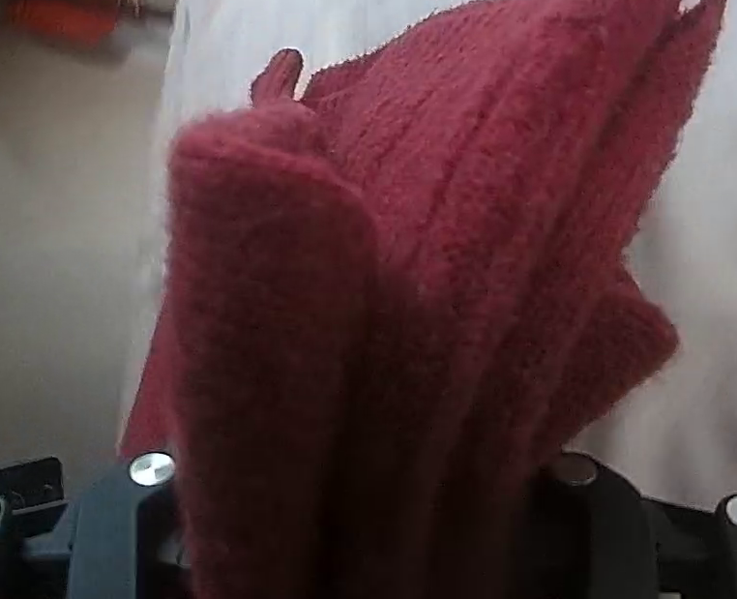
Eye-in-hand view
sensor-to-surface at (209, 474) distance = 6.7 centimetres.
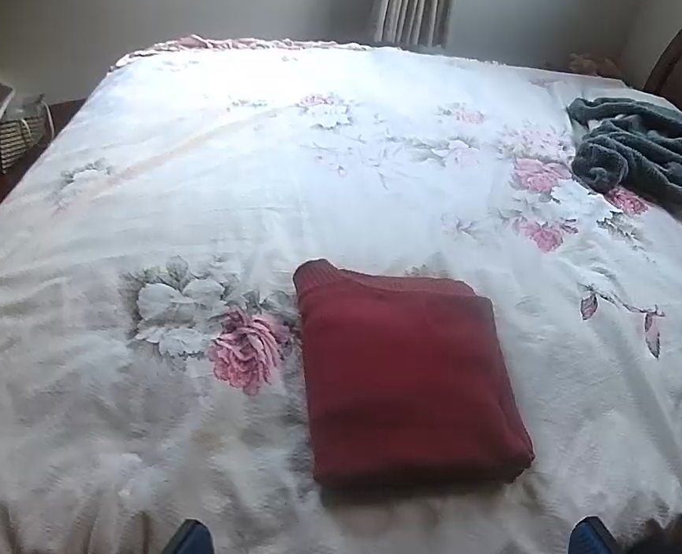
sensor-to-surface at (643, 135) distance = 104.6 centimetres.
